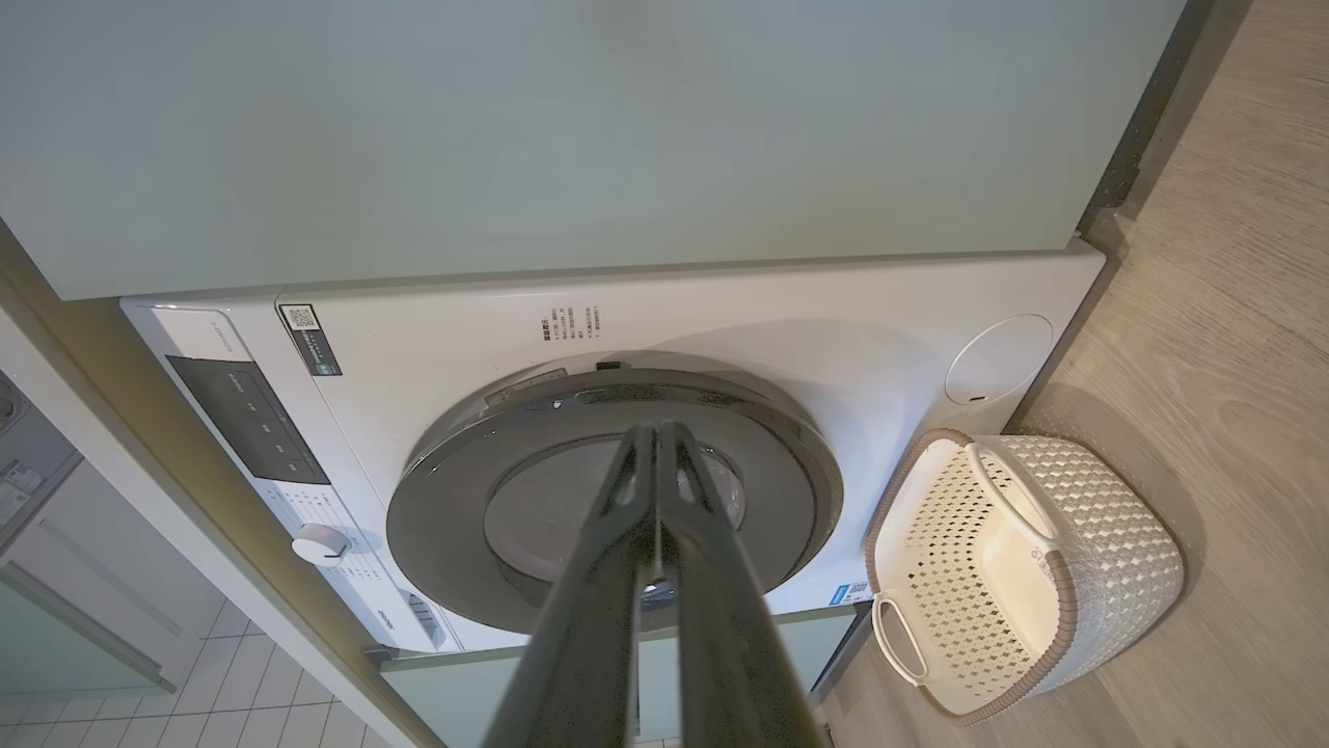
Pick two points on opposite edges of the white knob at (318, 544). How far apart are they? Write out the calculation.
True size ≈ 5.1 cm
Endpoints: (296, 533), (344, 557)
Size in the image = √((344 − 296)² + (557 − 533)²) = 54 px
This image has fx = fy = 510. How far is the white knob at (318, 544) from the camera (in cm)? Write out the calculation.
Depth = focal length × true size / size in the image = 510 × 5.1 / 54 = 48.2 cm
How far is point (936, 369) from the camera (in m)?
0.478
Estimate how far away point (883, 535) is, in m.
0.629
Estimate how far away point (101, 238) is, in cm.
29.0
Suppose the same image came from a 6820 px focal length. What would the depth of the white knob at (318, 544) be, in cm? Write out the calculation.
Depth = focal length × true size / size in the image = 6820 × 5.1 / 54 = 644.1 cm
